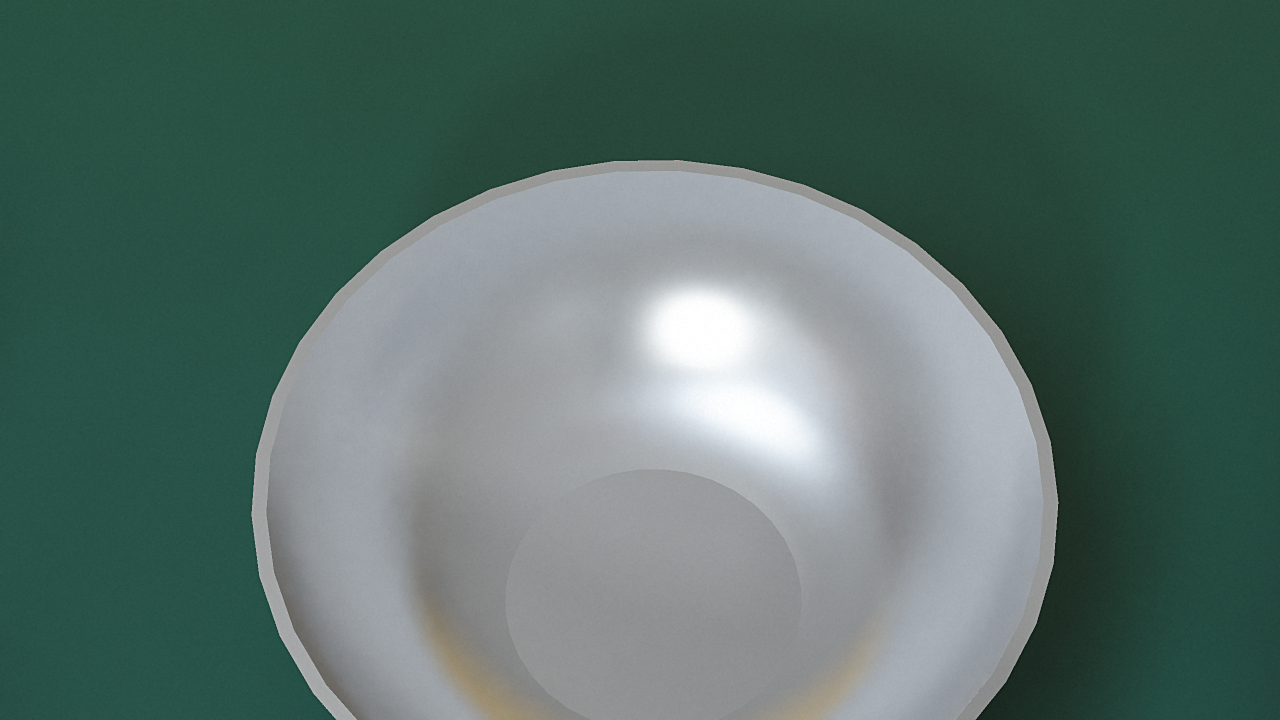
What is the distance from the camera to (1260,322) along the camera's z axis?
0.606 m

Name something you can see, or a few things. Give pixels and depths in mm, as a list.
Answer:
- bowl (654, 465): 579 mm

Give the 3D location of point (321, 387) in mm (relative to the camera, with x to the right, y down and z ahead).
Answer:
(-68, 6, 542)

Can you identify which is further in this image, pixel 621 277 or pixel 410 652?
pixel 621 277

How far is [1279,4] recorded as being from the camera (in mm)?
662

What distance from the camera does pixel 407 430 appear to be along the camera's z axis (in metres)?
0.564

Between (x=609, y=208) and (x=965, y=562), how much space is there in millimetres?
112

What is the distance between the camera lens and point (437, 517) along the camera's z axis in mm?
565

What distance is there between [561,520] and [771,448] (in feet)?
0.168

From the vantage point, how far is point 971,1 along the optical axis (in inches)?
26.07

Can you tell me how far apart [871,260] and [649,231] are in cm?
5.2

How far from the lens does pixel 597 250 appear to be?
574 millimetres

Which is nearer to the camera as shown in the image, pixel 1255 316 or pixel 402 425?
pixel 402 425

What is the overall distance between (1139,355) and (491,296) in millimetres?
156

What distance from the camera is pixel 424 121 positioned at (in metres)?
0.640

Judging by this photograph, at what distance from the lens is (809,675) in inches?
21.62

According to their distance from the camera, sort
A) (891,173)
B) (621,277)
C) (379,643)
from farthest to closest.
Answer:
(891,173) > (621,277) > (379,643)

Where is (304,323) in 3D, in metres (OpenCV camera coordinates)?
(-0.081, -0.009, 0.606)
